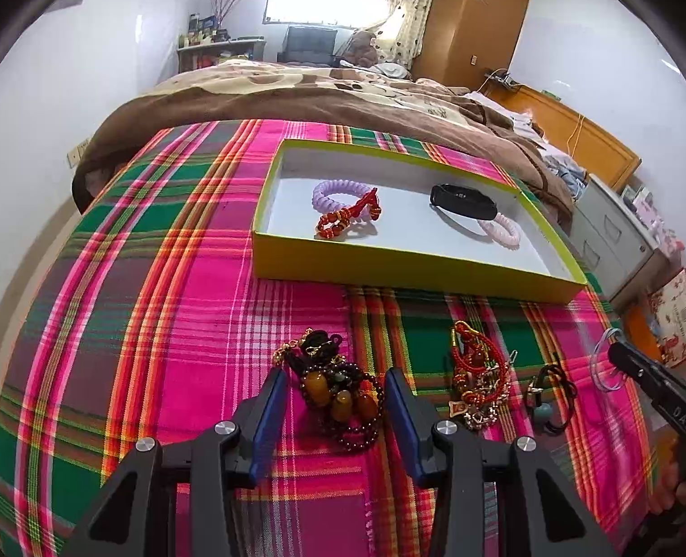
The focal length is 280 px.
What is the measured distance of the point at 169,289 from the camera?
14.2cm

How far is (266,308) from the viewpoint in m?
0.148

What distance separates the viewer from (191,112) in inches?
20.97

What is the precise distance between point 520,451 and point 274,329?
12.4 cm

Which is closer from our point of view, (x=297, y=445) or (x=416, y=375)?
(x=297, y=445)

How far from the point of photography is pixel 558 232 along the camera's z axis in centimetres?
31.4

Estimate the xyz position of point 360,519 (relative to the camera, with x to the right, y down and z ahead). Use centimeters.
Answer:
(0.8, 10.1, 8.4)

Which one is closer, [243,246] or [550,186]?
[243,246]

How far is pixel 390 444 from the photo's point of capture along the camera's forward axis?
110 mm

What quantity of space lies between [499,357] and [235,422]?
12.8 cm

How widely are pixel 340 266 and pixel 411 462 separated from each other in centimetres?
10.8

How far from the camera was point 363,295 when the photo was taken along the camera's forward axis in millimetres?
166

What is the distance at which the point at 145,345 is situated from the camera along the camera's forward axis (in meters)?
0.117

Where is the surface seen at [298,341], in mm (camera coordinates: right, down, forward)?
(-22, 31, 134)

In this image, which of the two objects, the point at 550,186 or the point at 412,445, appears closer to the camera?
the point at 412,445

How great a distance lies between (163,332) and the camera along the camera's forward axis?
124mm

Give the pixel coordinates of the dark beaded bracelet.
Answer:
(340, 398)

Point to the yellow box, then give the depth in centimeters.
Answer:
(412,269), 15.9 centimeters

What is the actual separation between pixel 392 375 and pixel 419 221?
158 mm
